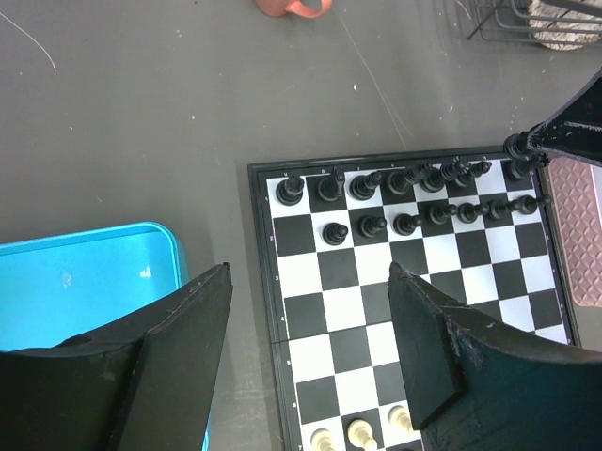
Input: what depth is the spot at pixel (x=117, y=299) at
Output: Roughly 30.9 centimetres.
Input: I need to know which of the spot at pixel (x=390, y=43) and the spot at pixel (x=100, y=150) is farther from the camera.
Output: The spot at pixel (x=390, y=43).
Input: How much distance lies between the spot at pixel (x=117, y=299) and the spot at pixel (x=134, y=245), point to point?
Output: Roughly 4.7 centimetres.
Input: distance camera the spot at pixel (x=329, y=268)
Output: Roughly 33.2 centimetres.
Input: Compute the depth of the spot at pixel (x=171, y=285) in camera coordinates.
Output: Roughly 32.0 centimetres.
